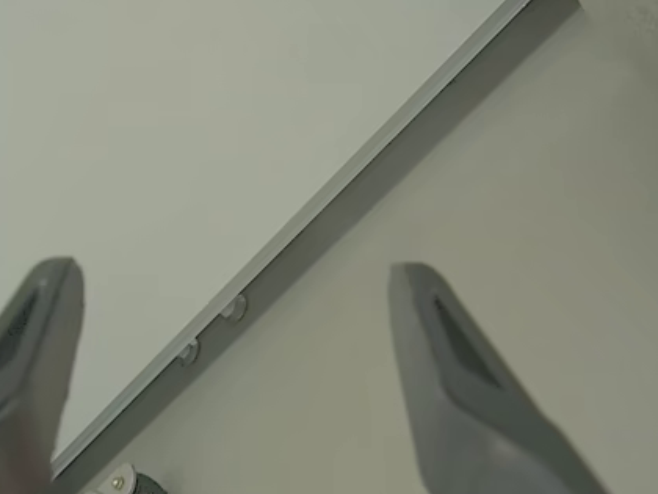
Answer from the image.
Taking depth into account, the point at column 625, row 231 and the point at column 477, row 284 are 13.0 cm apart.
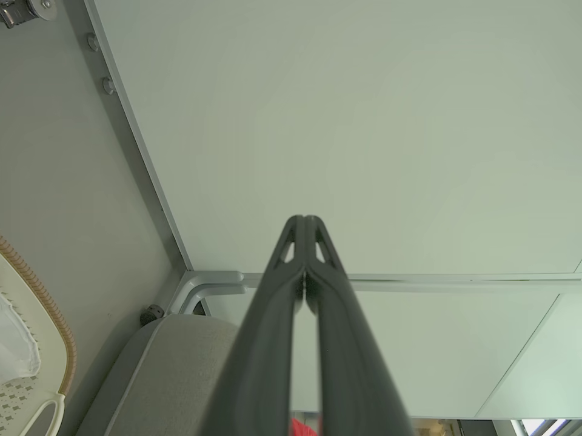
Taking depth into account, the point at column 565, row 381 and the point at column 268, row 148 are 149.0 cm apart.
